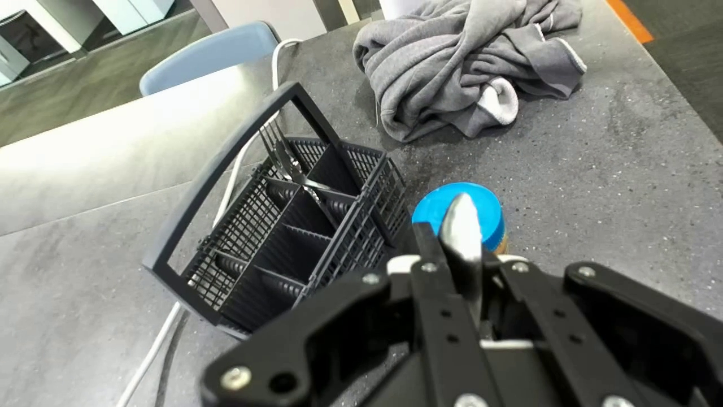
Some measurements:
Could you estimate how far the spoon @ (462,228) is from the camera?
144 millimeters
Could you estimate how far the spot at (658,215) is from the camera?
405 millimeters
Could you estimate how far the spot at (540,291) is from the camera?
109 millimeters
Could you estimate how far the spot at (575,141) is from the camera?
488 millimeters
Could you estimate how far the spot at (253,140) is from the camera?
714 millimeters
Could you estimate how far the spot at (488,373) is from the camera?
78 millimeters
